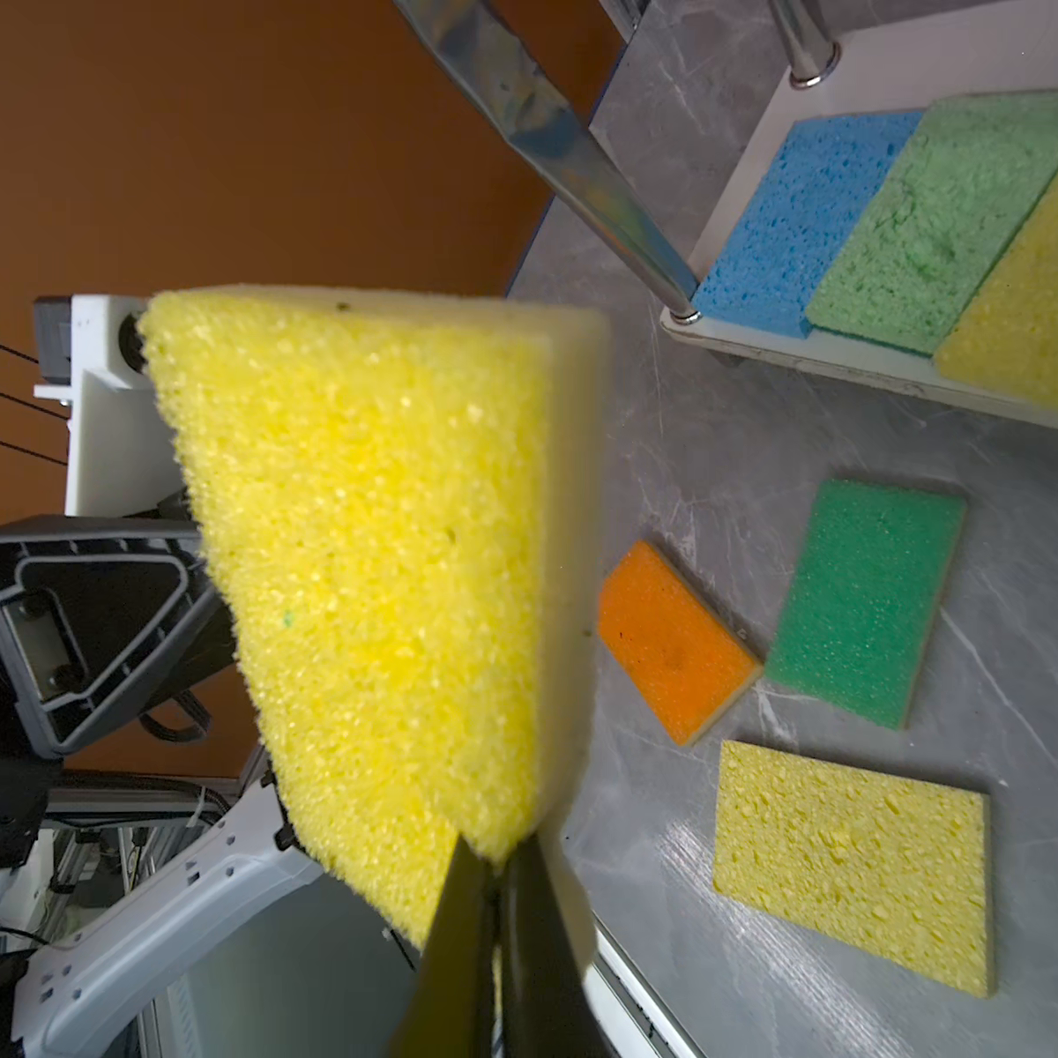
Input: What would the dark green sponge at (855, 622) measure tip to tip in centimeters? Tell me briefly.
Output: close to 11.5 cm
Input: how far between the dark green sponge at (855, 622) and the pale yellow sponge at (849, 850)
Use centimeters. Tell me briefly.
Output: About 10.6 cm.
